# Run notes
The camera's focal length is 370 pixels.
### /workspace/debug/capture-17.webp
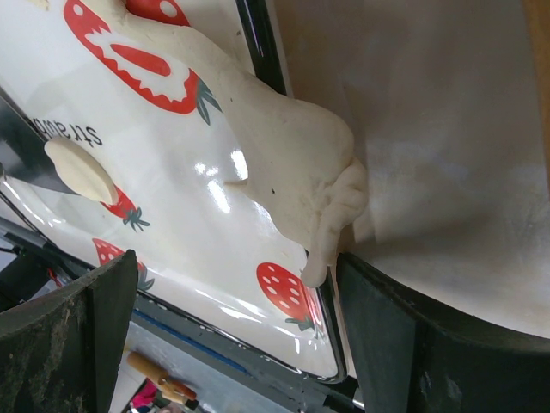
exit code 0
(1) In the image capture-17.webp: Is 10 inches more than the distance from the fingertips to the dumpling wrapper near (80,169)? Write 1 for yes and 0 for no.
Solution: 1
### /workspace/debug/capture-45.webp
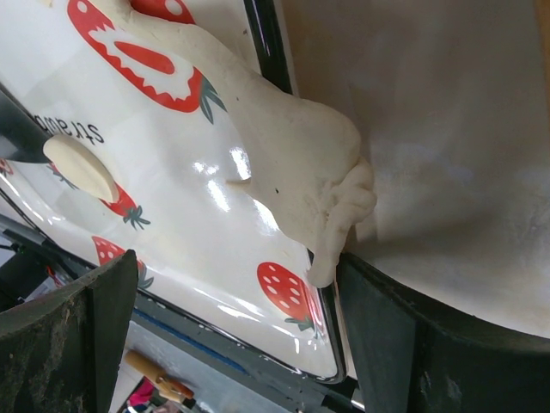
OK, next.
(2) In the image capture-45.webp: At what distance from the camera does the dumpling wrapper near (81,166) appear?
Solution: Looks like 8.5 inches.
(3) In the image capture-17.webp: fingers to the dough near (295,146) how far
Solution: Around 3.0 inches to the dough near (295,146).
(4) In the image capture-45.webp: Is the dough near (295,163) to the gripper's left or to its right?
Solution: Right, that's it.
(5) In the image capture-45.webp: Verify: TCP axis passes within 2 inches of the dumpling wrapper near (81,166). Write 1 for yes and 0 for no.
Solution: 0
